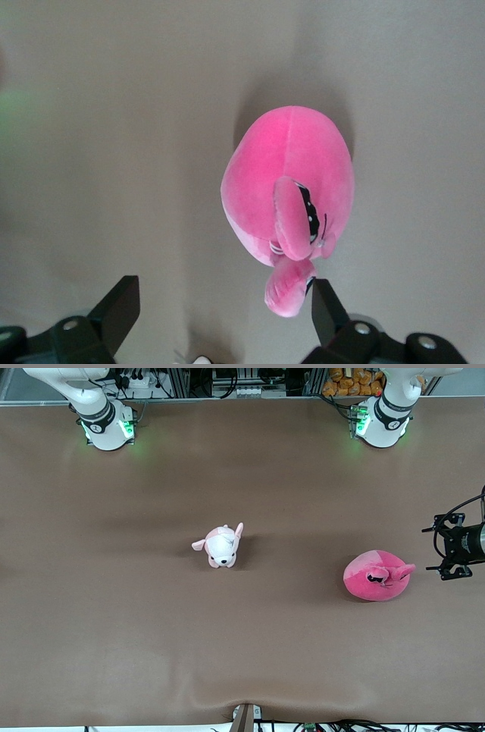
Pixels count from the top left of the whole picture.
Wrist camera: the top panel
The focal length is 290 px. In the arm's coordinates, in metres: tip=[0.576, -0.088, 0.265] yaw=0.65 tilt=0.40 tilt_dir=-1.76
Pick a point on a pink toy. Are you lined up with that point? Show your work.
Pink toy: at (291, 190)
Spot straight below the gripper: (267, 217)
Gap right in the picture: about 0.023 m
Gap up in the picture: about 0.037 m
Picture right, in the arm's axes = (cos(yaw), sin(yaw)) = (cos(0.65), sin(0.65)) = (0.796, 0.605)
Picture up, in the arm's axes = (-sin(yaw), cos(yaw)) = (-0.605, 0.796)
Move = gap right * picture right + gap up * picture up = 0.023 * (0.796, 0.605) + 0.037 * (-0.605, 0.796) = (-0.004, 0.043) m
New position = tip + move = (0.576, -0.088) + (-0.004, 0.043) = (0.572, -0.045) m
Distance to move = sqrt((-0.004)^2 + 0.043^2) = 0.043 m
Lined up (within 0.02 m)? 0.043 >= 0.02, so no
